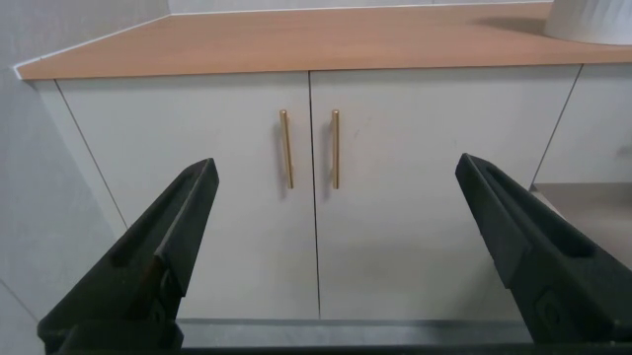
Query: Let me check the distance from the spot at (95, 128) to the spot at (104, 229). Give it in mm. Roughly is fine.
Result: 234 mm.
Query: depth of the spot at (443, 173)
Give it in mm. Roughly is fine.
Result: 597 mm.
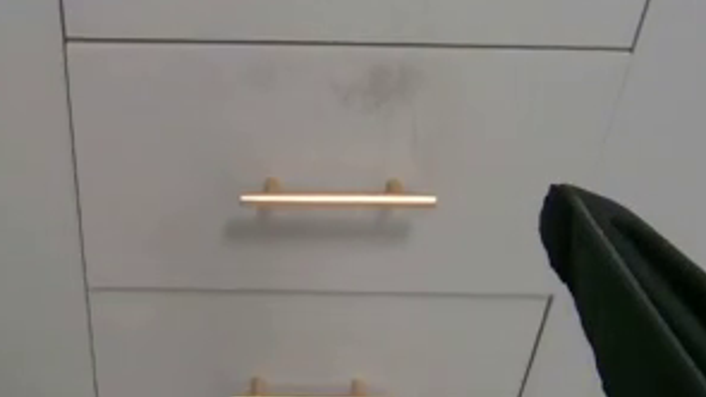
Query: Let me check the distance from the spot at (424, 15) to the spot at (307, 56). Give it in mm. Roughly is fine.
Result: 88 mm.
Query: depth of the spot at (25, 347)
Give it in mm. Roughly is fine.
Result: 686 mm.
